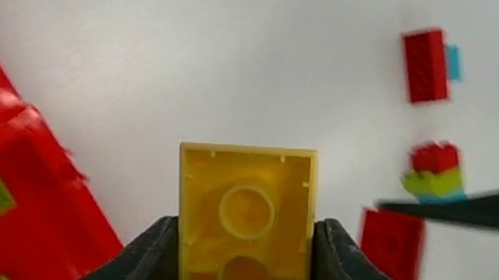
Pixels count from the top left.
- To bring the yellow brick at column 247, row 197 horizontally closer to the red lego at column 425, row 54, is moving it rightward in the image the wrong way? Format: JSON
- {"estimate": "no"}
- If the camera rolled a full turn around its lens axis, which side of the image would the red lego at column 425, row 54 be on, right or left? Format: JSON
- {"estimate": "right"}
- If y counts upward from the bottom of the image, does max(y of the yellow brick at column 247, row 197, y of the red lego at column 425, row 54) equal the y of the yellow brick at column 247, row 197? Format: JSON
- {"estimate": "no"}
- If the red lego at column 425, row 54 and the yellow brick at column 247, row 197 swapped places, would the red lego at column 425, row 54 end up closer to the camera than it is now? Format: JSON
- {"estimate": "yes"}
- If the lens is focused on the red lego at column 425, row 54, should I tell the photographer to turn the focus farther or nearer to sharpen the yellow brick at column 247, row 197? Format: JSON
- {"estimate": "nearer"}
